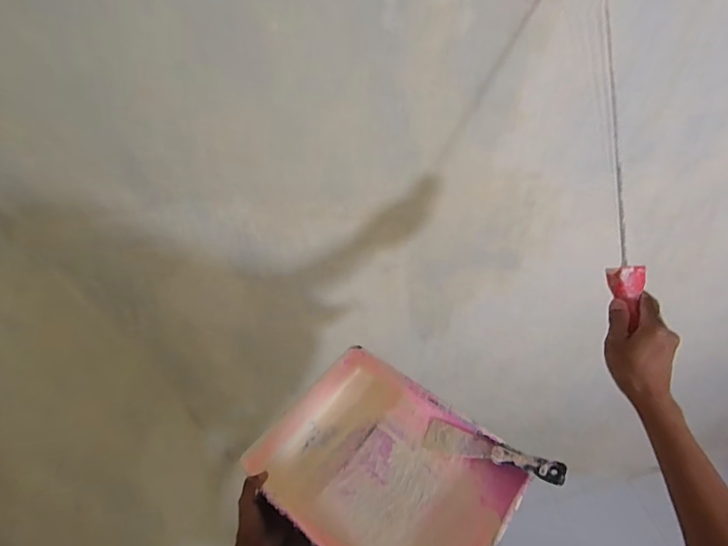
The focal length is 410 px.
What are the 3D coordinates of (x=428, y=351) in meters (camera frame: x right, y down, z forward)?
(0.197, 0.237, 1.252)

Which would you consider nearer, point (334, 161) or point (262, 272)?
point (334, 161)

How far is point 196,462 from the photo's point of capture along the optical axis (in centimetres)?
134.7

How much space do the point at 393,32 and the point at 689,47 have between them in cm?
50.4

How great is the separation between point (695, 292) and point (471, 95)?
2.883 ft

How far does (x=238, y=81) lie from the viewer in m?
0.71

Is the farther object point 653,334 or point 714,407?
point 714,407

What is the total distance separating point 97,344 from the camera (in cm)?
114.2

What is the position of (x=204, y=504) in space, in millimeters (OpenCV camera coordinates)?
(-517, 747, 1332)

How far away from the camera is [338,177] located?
830 mm

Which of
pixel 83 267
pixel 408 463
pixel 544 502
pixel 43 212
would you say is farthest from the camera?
pixel 544 502

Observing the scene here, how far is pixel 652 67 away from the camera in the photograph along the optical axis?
2.331ft

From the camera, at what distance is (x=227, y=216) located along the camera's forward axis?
907mm

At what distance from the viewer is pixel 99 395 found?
45.62 inches

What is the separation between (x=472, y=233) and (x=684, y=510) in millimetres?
652

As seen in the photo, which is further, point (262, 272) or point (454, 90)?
point (262, 272)

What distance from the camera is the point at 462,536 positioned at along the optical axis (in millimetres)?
562

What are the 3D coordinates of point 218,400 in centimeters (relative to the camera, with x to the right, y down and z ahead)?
(-48.7, 42.8, 137.8)

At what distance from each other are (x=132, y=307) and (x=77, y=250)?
0.24 m

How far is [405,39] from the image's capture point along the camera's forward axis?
0.66 metres

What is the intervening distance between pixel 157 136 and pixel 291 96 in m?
0.28

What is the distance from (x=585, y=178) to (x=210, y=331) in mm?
1091

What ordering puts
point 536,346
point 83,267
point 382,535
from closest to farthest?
point 382,535
point 83,267
point 536,346
